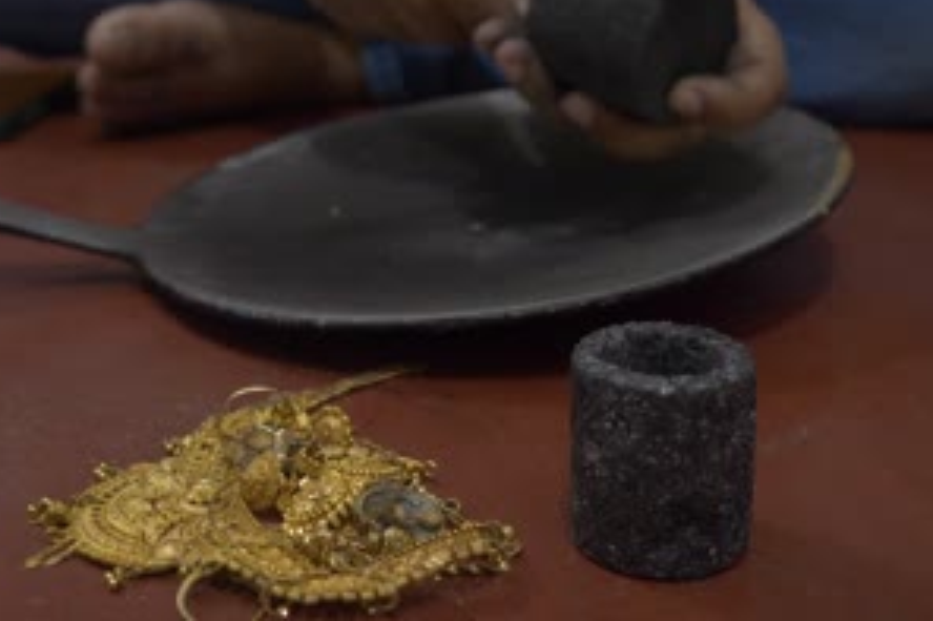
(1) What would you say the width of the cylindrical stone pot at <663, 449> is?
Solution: about 6.5cm
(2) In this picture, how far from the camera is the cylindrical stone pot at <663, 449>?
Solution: about 83.1cm
